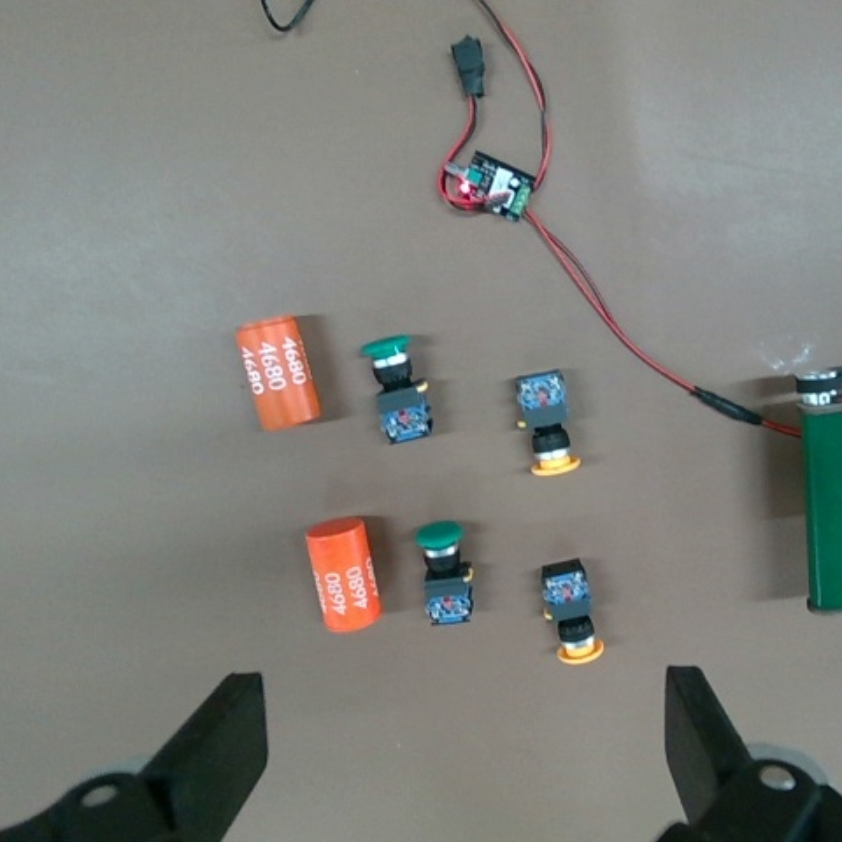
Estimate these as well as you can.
If the green cap seen at <434, 535> and the orange cylinder seen at <271, 346> were packed into a tray keeping their left-to-right order from the photo, which end would the orange cylinder seen at <271, 346> go in, left or right?
left
If I put my fingers on the left side of the orange cylinder seen at <271, 346>, from the camera's view, are they between the orange cylinder seen at <271, 346> and the green cap seen at <434, 535>?
no
If a printer prints this photo starting from its top edge, which of the orange cylinder seen at <271, 346> or the green cap seen at <434, 535> gets printed first?
the orange cylinder
